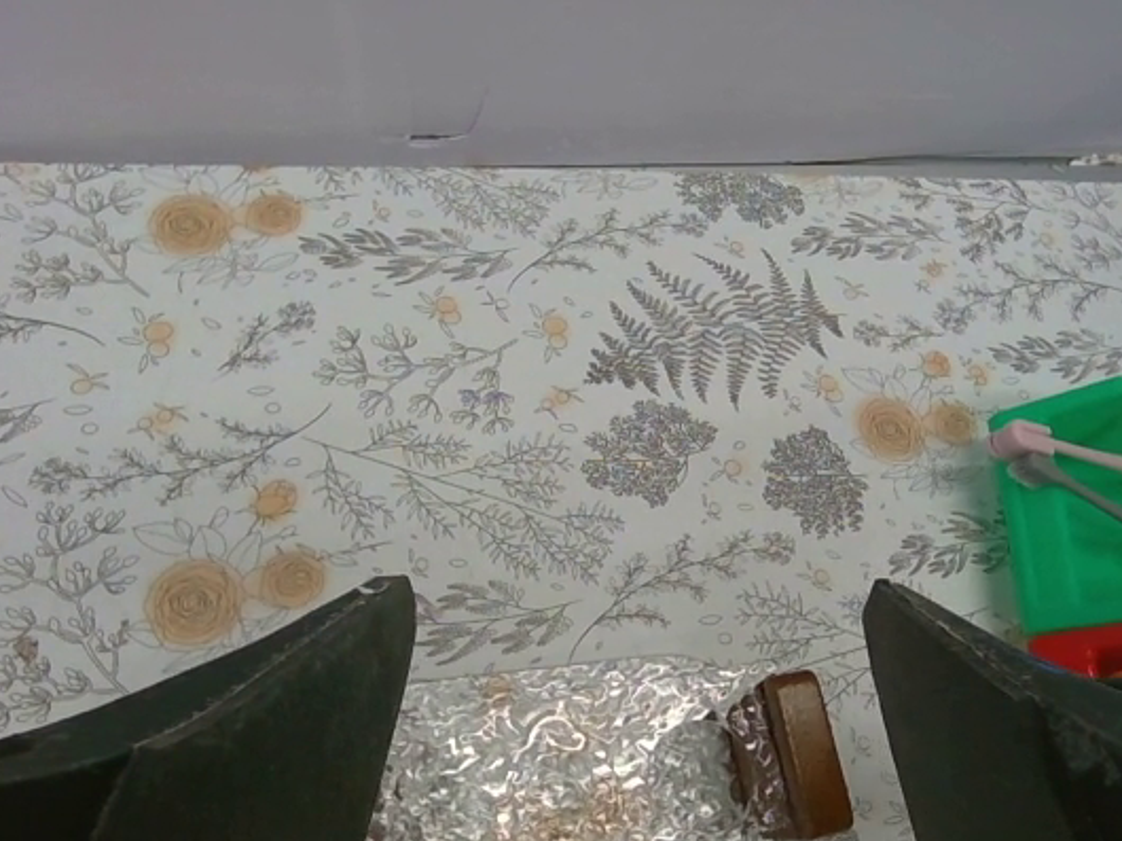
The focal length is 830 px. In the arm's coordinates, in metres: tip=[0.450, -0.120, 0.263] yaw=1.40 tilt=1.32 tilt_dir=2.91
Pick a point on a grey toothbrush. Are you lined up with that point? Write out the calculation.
Grey toothbrush: pixel (1038, 471)
Going straight down, the gripper lands at: (527, 769)
Offset right in the picture ≈ 0.237 m
Offset up in the picture ≈ 0.140 m
Picture right, in the arm's axes = (cos(yaw), sin(yaw)) = (cos(1.40), sin(1.40)) = (0.170, 0.985)
Picture up, in the arm's axes = (-sin(yaw), cos(yaw)) = (-0.985, 0.170)
Move = offset right × picture right + offset up × picture up = 0.237 × (0.170, 0.985) + 0.140 × (-0.985, 0.170) = (-0.098, 0.257) m
Target = tip + move = (0.450, -0.120) + (-0.098, 0.257) = (0.352, 0.137) m
Distance to move = √((-0.098)² + 0.257²) = 0.275 m
Lined up (within 0.02 m)? 0.275 ≥ 0.02, so no
